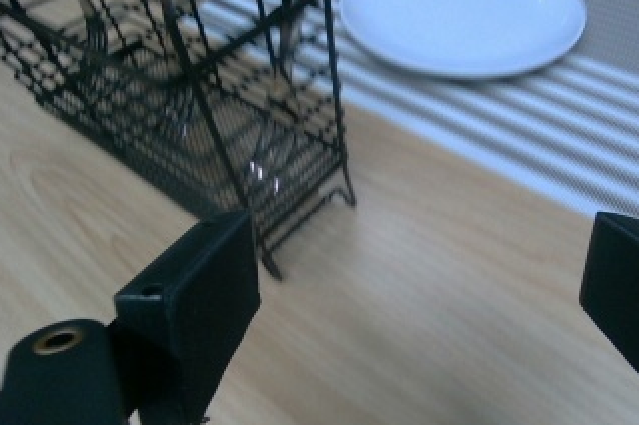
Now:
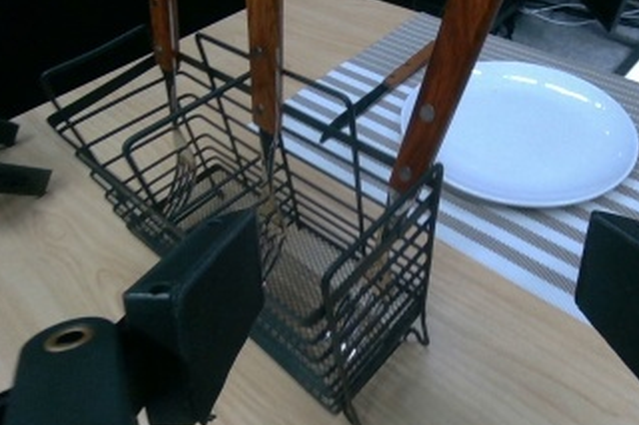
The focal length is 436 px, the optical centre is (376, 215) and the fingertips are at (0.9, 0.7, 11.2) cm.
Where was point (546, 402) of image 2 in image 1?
[474, 251]
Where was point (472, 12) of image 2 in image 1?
out of view
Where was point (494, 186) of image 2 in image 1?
[431, 60]
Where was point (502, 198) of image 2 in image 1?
[437, 67]
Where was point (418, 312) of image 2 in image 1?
[337, 166]
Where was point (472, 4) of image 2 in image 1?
out of view
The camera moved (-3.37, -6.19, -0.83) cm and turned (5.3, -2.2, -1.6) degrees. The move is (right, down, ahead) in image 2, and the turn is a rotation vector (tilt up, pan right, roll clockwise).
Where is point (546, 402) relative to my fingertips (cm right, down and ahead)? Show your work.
Match in image 1: (474, 251)
Lens distortion: small
With the camera's turn undone = (474, 251) rotated by (-5.3, 2.2, 1.6) degrees = (491, 296)
Parallax in y = 296 - 402 = -106 px
Pixels from centre = 296 - 215 = 81 px
Depth = (focal length * move down - pixels from centre * move ahead) / parallax = (436 * (-6.19) - 81 * (-0.83)) / (-106) = (-2698.84 - (-67.23)) / (-106) = -2631.61 / (-106) = 24.8 cm
Right of the camera ≈ 9.7 cm
Down from the camera ≈ 10.8 cm
From the fingertips = (right, down, depth) - fingertips = (9.7, 10.8, 24.8) - (0.9, 0.7, 11.2) = (8.8, 10.1, 13.6) cm
Between the fingers? no
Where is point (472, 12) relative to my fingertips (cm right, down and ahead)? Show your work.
Match in image 1: out of view, so can't triangulate
Depth by eye ≈ 13.6 cm
Right of the camera = (x - centre x) * depth / focal length = (472 - 376) * 13.6 / 436 = 3.0 cm
Down from the camera = (y - centre y) * depth / focal length = (12 - 215) * 13.6 / 436 = -6.3 cm
From the fingertips = (right, down, depth) - fingertips = (3.0, -6.3, 13.6) - (0.9, 0.7, 11.2) = (2.1, -7.0, 2.4) cm
Between the fingers? no
